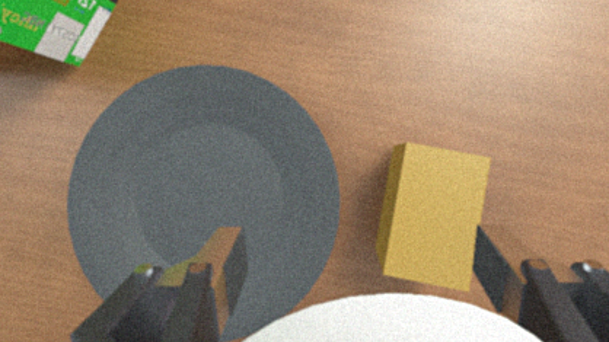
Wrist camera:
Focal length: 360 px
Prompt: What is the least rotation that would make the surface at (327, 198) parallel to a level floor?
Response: 19 deg

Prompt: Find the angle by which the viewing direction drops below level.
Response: 83 deg

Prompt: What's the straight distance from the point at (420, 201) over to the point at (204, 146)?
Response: 16.9 cm

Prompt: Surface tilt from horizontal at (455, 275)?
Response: 0 deg

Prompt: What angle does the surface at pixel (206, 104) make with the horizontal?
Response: 20 deg

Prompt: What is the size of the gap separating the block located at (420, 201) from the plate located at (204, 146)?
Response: 3.1 cm

